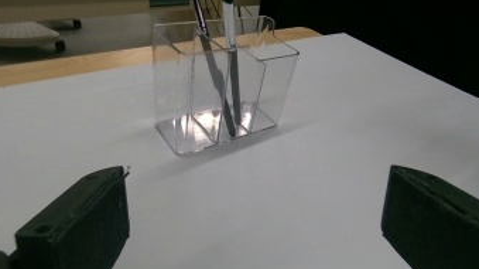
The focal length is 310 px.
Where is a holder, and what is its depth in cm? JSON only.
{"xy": [201, 121], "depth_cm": 27.5}
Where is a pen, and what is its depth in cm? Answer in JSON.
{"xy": [215, 74], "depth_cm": 24.9}
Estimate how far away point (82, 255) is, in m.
0.069
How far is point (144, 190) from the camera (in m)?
0.254
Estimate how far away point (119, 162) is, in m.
0.274
